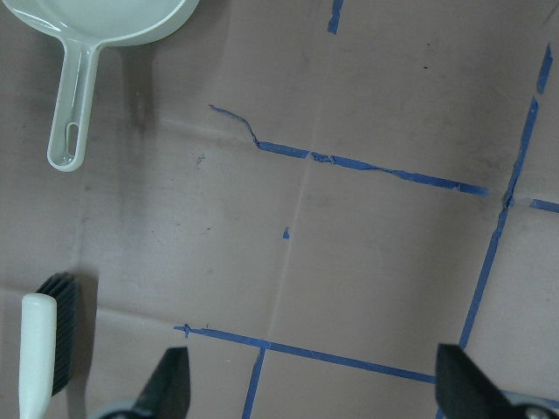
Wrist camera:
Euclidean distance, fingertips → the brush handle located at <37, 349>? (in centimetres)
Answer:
42 centimetres
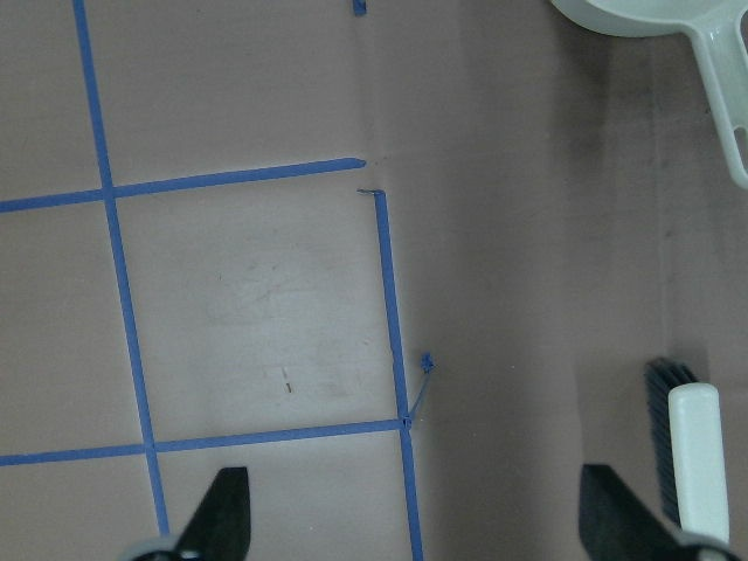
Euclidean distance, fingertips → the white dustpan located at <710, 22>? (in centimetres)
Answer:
43 centimetres
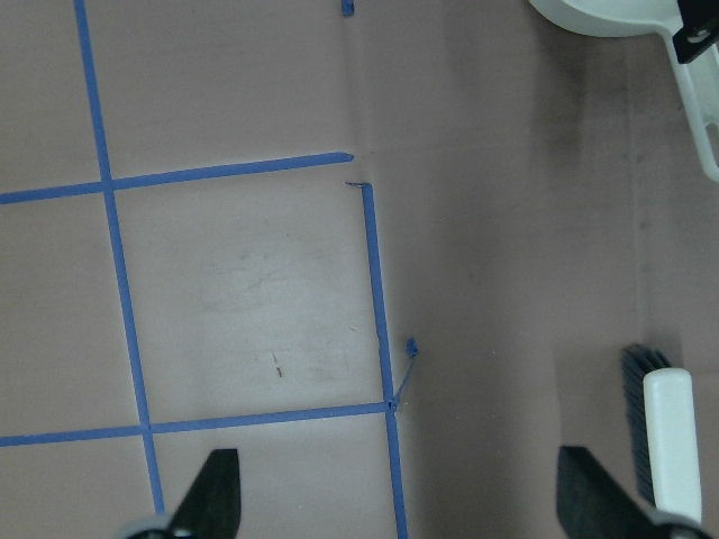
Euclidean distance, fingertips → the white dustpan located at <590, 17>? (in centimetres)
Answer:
44 centimetres
